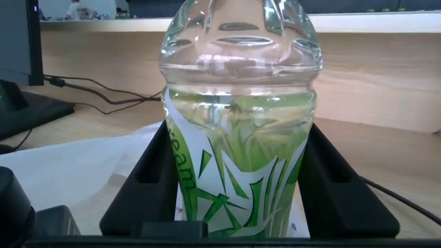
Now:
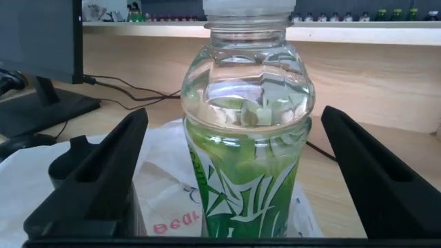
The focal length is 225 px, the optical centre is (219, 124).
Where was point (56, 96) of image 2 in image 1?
[24, 101]
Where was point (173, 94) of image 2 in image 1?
[153, 95]
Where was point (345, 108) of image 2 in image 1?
[340, 108]
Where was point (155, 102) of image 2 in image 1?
[133, 105]
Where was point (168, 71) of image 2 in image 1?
[149, 72]
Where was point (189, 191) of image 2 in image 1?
hidden
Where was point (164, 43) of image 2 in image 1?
[143, 40]
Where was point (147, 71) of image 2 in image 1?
[126, 72]
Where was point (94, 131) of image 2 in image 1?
[64, 139]
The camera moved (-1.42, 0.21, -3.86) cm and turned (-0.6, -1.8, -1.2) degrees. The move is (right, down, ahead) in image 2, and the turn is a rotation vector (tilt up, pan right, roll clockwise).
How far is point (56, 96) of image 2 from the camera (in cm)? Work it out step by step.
Same point in image 1: (24, 101)
Lens distortion: small
With the camera's turn undone = (24, 101) rotated by (0.6, 1.8, 1.2) degrees = (36, 95)
Parallax in x = 36 - 56 = -20 px
Pixels from centre = 36 - 219 = -183 px
Depth = (focal length * move right - pixels from centre * move ahead) / parallax = (225 * (-1.42) - (-183) * (-3.86)) / (-20) = (-319.5 - 706.38) / (-20) = -1025.88 / (-20) = 51.3 cm
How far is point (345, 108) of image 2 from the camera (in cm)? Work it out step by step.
Same point in image 1: (340, 108)
Lens distortion: small
With the camera's turn undone = (340, 108) rotated by (0.6, 1.8, 1.2) degrees = (350, 108)
Parallax in x = 350 - 345 = 5 px, too small to triangulate
Estimated depth ≈ 40.7 cm
